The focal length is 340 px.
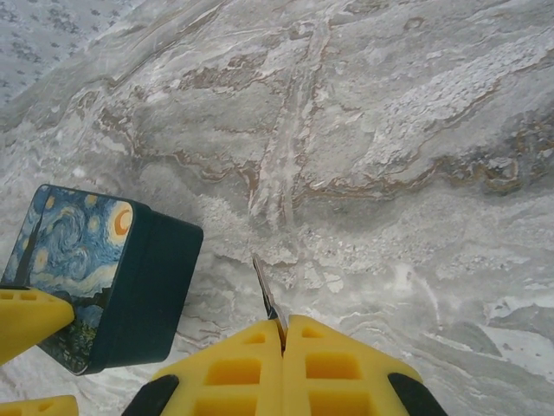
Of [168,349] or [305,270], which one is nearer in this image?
[305,270]

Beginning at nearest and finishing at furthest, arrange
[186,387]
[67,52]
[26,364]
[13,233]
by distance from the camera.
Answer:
[186,387] → [26,364] → [13,233] → [67,52]

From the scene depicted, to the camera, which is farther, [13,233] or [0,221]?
[0,221]

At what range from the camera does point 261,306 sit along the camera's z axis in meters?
0.260

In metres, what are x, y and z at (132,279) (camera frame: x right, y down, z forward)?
(-0.108, 0.053, 0.251)

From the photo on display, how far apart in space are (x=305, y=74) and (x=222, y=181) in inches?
4.85

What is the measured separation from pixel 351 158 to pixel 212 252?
144 mm

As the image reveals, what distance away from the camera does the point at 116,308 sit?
0.794 feet

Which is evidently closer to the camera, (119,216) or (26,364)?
(119,216)

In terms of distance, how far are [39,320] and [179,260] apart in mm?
105

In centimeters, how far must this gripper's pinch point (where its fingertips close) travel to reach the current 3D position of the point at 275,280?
16.8

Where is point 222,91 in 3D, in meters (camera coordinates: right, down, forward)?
(-0.059, -0.123, 0.355)

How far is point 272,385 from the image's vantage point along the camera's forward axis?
0.198ft

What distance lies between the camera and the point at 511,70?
0.710 ft

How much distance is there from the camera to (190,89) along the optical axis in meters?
0.383

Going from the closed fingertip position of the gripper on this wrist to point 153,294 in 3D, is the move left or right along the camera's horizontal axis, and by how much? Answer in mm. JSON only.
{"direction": "left", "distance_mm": 101}

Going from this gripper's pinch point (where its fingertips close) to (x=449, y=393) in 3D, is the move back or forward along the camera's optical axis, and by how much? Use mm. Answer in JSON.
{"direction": "forward", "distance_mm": 93}

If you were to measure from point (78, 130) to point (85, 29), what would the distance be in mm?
209

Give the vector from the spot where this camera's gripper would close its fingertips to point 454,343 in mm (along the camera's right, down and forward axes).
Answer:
(100, 42, 98)

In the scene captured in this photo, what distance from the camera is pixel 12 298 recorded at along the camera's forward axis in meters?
0.236

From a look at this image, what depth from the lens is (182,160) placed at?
13.98 inches

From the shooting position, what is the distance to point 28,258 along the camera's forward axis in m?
0.312

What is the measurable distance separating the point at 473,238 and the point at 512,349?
62 mm

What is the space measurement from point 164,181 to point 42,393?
0.266 meters

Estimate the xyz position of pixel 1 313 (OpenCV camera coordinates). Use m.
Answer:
(-0.185, 0.070, 0.224)

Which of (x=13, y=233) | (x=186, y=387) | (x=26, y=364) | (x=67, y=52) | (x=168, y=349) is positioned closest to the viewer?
(x=186, y=387)

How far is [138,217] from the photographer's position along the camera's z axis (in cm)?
24.8
